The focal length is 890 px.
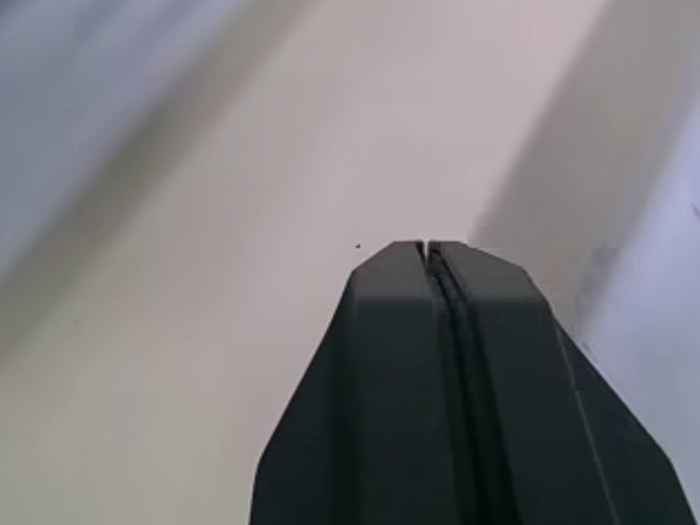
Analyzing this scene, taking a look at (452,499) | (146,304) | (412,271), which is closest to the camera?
(452,499)

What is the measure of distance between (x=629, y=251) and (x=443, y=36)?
0.188 ft

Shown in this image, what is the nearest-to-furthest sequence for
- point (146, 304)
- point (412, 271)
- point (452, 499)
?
point (452, 499) → point (412, 271) → point (146, 304)

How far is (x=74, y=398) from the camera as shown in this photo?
14.4 centimetres

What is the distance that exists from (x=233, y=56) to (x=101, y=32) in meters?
0.03

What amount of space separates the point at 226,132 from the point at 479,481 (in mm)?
111

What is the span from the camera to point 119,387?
146 mm

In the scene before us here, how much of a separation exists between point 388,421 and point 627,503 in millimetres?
18

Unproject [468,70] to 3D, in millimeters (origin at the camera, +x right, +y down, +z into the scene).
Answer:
(24, -39, 179)

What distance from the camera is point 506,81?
7.11 inches

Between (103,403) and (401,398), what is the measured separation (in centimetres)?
9.0

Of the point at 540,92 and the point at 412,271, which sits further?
the point at 540,92

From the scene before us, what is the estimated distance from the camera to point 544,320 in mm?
75

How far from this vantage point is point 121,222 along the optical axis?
153 mm

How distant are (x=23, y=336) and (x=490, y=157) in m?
0.09

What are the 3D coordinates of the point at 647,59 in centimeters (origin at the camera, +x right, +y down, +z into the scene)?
(6.4, -4.4, 18.9)

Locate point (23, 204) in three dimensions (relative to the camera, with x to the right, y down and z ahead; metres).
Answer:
(-0.056, -0.010, 0.150)

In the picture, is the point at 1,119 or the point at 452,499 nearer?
the point at 452,499

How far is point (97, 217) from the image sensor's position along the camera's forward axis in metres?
0.15

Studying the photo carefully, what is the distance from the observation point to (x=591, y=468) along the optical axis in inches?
2.50

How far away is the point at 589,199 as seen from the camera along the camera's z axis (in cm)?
17.7

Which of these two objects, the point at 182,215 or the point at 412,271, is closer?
the point at 412,271

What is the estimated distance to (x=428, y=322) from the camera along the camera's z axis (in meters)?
0.07
